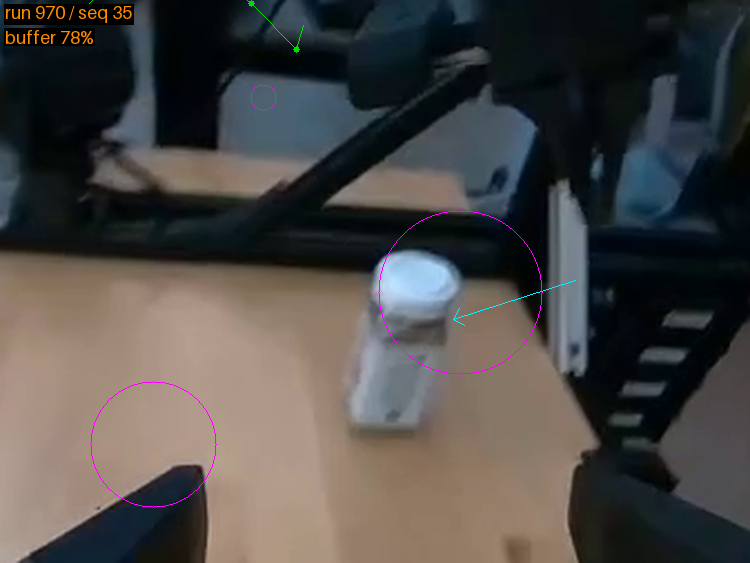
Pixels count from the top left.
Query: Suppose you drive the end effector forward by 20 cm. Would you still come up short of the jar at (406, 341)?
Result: Yes
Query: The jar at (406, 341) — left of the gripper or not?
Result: No
